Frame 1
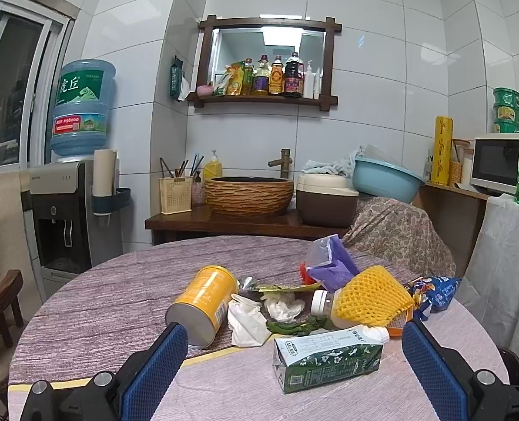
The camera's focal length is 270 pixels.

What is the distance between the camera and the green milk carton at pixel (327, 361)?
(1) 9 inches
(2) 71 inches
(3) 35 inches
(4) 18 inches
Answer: (1)
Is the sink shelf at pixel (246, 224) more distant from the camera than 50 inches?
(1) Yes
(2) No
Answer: (2)
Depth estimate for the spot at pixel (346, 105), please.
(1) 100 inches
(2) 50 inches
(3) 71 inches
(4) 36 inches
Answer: (2)
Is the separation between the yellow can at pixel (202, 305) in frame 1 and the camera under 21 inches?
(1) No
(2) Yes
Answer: (2)
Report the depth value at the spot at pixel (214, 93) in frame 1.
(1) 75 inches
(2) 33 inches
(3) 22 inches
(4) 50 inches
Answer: (4)
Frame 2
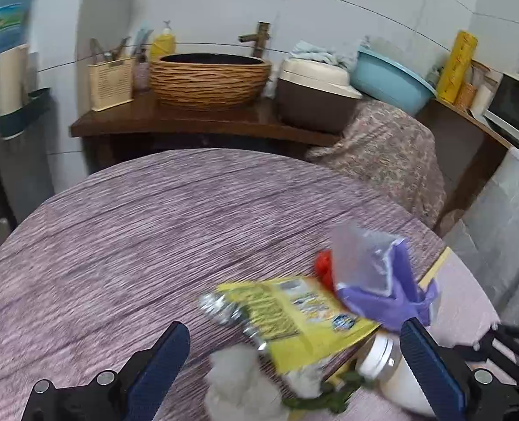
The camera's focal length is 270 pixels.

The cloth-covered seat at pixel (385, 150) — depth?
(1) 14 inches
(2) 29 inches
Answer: (2)
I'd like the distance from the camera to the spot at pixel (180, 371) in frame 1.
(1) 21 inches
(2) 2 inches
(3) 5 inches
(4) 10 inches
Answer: (4)
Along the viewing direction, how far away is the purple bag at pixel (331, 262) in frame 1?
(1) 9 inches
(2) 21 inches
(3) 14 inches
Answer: (3)
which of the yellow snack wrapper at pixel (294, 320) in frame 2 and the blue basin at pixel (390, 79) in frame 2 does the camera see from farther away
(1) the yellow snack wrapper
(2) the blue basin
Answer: (2)
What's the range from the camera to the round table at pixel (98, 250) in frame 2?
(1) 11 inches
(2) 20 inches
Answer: (1)
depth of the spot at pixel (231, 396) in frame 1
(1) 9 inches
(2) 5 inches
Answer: (1)
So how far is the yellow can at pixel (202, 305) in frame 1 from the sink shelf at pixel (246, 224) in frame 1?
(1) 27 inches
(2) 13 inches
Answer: (1)
